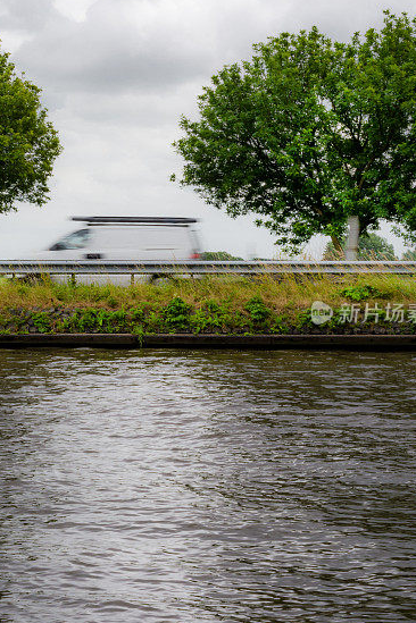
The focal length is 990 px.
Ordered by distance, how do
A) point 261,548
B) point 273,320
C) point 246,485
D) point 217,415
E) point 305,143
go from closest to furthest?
1. point 261,548
2. point 246,485
3. point 217,415
4. point 273,320
5. point 305,143

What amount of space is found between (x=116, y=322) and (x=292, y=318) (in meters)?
3.55

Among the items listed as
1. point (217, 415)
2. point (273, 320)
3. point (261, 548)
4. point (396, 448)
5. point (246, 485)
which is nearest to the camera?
point (261, 548)

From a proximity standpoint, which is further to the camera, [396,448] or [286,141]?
[286,141]

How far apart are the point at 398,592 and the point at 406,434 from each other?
445 cm

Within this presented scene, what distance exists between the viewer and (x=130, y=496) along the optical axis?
6.67 m

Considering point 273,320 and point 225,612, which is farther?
point 273,320

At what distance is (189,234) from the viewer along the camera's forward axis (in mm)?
24840

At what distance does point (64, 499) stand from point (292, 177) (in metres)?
42.6

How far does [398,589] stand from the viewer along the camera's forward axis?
4911mm

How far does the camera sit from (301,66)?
173 ft

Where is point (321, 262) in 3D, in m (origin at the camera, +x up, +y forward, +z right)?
(1.10, 22.32, 2.53)

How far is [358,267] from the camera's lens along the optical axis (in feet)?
74.0

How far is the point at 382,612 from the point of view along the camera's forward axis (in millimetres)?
4595

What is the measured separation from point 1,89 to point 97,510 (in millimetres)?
43022

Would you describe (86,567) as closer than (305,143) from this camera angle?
Yes

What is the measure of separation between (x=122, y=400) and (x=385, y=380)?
3882 mm

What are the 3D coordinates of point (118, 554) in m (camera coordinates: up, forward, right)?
(-1.31, 5.35, -0.48)

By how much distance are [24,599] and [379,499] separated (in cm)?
292

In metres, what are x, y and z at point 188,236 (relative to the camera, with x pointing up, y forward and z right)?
(1.87, 24.81, -0.50)

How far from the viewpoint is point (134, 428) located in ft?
31.1

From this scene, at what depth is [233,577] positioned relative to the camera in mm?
5070

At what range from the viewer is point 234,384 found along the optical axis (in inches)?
512
